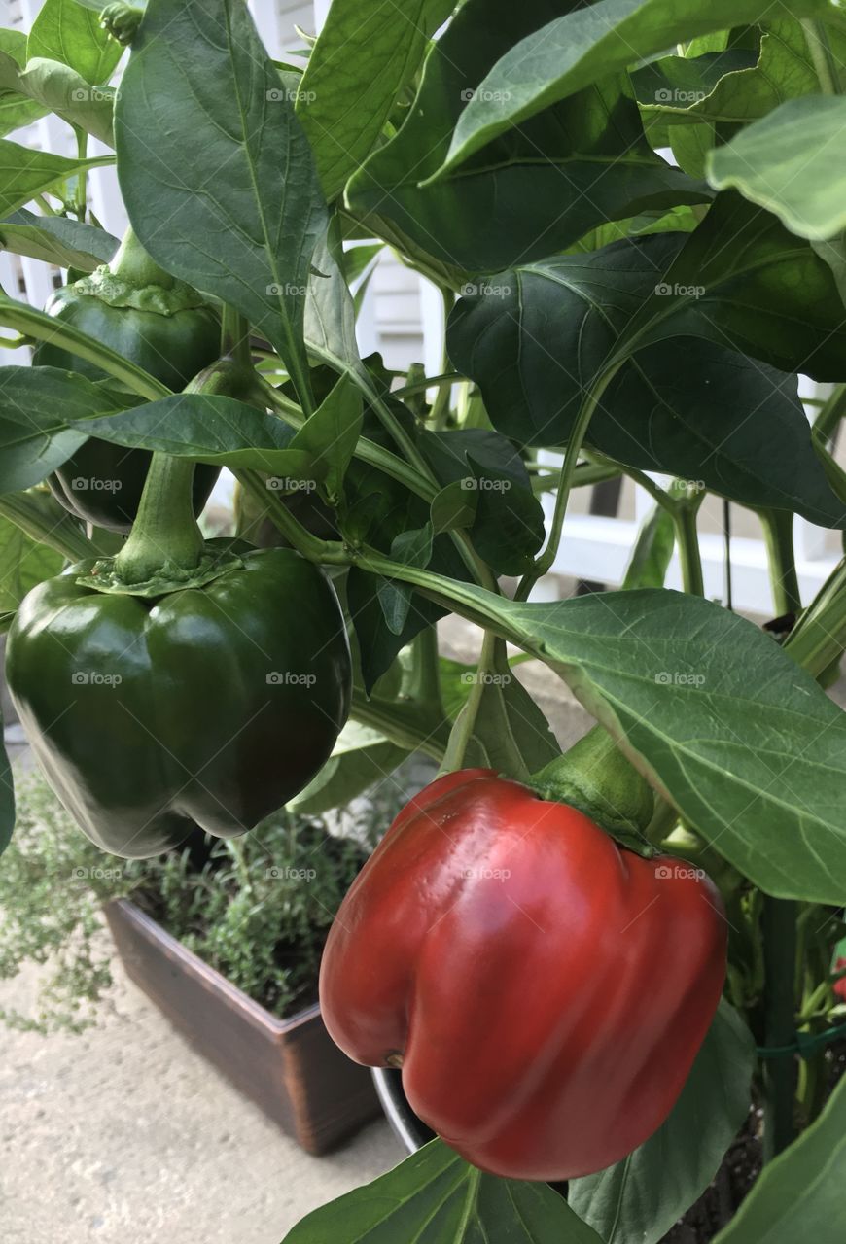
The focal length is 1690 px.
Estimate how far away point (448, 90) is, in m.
0.449
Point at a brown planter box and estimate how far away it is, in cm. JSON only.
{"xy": [248, 1038], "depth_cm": 107.0}
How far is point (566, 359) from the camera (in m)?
0.545
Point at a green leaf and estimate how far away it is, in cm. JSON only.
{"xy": [213, 435], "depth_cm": 46.3}
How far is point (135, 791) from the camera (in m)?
0.526
